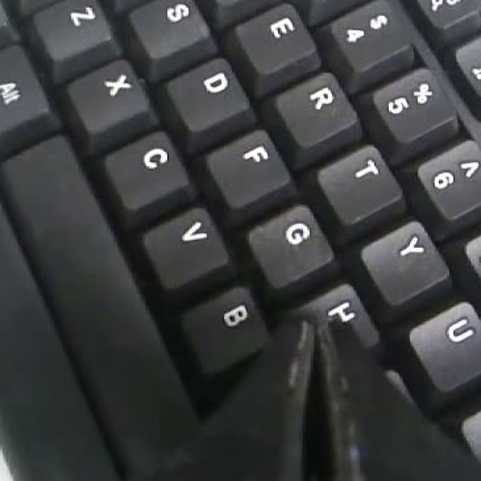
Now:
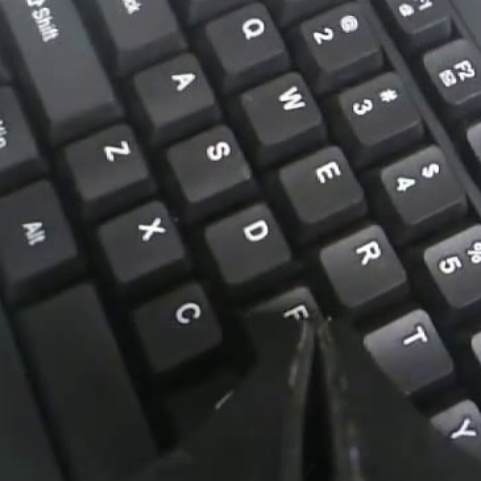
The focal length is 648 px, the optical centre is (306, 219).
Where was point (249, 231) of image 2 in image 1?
[210, 83]
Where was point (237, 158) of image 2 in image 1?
[197, 19]
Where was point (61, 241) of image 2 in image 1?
[34, 100]
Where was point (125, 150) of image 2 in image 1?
[91, 16]
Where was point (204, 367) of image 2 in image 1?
[173, 205]
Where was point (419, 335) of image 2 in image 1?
[370, 168]
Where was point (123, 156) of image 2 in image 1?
[89, 21]
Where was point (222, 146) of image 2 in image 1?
[181, 8]
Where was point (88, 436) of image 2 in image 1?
[69, 269]
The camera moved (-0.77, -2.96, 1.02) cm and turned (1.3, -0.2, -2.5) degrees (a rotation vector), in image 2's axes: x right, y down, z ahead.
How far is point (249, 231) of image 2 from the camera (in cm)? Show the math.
Match in image 1: (210, 83)
Lens distortion: small
Corrected for the turn = (210, 83) rotated by (-1.3, 0.2, 2.5) degrees = (218, 94)
Parallax in y = 94 - 231 = -137 px
Pixels from centre = 94 - 219 = -125 px
Depth = (focal length * move down - pixels from centre * move ahead) / parallax = (648 * (-2.96) - (-125) * 1.02) / (-137) = (-1918.08 - (-127.5)) / (-137) = -1790.58 / (-137) = 13.1 cm
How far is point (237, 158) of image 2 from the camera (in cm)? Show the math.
Match in image 1: (197, 19)
Lens distortion: small
Corrected for the turn = (197, 19) rotated by (-1.3, 0.2, 2.5) degrees = (208, 31)
Parallax in y = 31 - 158 = -127 px
Pixels from centre = 31 - 219 = -188 px
Depth = (focal length * move down - pixels from centre * move ahead) / parallax = (648 * (-2.96) - (-188) * 1.02) / (-127) = (-1918.08 - (-191.76)) / (-127) = -1726.32 / (-127) = 13.6 cm
